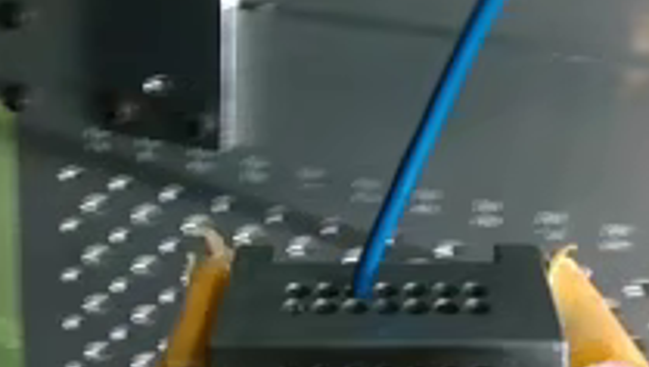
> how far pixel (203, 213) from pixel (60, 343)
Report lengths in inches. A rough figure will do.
3 inches
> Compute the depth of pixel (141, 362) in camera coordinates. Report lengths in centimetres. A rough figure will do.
I'd say 36 centimetres.
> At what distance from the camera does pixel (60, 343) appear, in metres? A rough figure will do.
Estimated at 0.37 metres.
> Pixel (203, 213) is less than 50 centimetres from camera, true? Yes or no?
Yes.
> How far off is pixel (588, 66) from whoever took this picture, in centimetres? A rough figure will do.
It's roughly 27 centimetres from the lens.
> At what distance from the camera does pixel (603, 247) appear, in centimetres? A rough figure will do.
It's roughly 29 centimetres from the lens.
